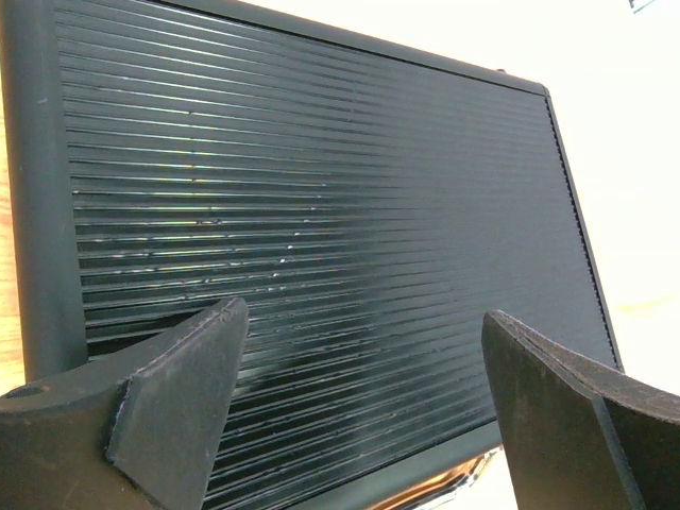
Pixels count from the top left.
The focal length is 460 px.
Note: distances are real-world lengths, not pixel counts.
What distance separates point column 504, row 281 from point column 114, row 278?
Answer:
approximately 0.172 meters
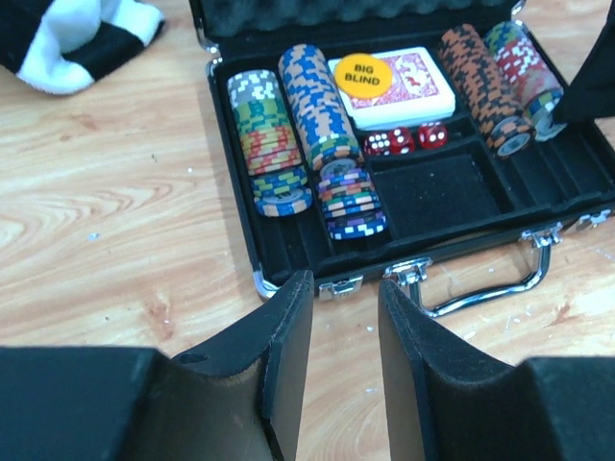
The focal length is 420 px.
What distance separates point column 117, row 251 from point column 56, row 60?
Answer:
approximately 0.173 meters
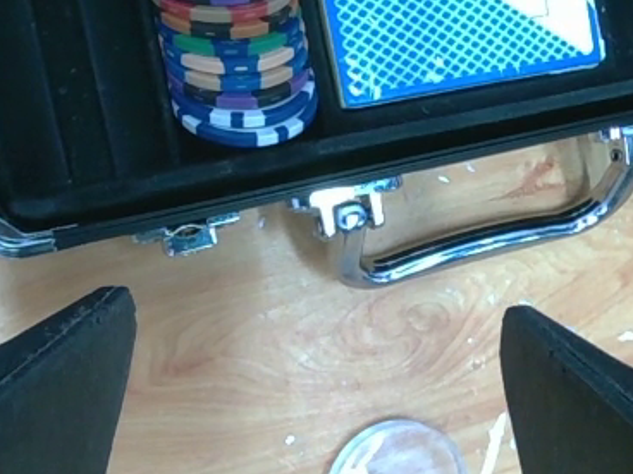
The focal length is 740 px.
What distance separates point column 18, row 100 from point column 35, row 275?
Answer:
approximately 0.050 meters
